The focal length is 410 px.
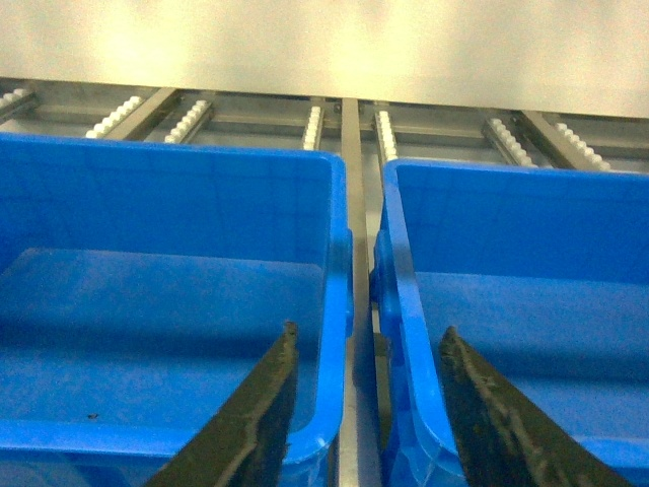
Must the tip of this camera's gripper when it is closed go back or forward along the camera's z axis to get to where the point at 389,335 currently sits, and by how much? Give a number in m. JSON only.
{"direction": "forward", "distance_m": 0.216}

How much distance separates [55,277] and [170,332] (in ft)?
0.585

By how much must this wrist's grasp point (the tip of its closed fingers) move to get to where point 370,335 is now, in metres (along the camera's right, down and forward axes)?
(0.032, 0.065, 0.346)

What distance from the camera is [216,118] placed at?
1029 millimetres

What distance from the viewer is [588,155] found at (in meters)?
0.857

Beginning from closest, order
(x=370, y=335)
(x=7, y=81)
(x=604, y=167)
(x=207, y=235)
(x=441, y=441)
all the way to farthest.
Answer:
1. (x=441, y=441)
2. (x=370, y=335)
3. (x=207, y=235)
4. (x=604, y=167)
5. (x=7, y=81)

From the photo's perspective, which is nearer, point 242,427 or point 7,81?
point 242,427

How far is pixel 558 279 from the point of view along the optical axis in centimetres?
53.8

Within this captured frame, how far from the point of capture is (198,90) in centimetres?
101.9

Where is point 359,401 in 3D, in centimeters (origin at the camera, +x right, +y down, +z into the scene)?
(2.5, 13.7, 38.4)

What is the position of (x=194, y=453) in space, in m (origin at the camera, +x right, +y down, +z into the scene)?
(-0.022, 0.031, 0.063)

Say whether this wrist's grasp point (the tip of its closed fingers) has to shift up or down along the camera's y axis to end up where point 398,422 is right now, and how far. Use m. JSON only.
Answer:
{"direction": "down", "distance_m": 0.101}

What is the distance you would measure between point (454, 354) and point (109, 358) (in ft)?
1.414

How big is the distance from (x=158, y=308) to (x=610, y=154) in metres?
1.066

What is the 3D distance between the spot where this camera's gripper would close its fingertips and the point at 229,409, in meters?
0.040

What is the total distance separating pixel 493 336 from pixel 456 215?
0.146 metres

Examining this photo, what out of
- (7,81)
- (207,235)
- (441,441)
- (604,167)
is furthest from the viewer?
(7,81)

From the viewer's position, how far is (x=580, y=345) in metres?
0.467

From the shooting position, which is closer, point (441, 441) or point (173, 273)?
point (441, 441)

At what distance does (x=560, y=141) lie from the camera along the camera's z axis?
2.903ft

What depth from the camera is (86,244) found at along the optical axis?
0.523 meters

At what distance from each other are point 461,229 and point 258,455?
0.459 meters

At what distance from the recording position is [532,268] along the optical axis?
52.7 centimetres

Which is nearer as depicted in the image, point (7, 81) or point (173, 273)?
point (173, 273)

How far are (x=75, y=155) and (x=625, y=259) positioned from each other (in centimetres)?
66.3

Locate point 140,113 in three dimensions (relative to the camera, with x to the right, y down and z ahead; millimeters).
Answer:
(-422, -313, 883)

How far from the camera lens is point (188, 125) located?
2.998 feet
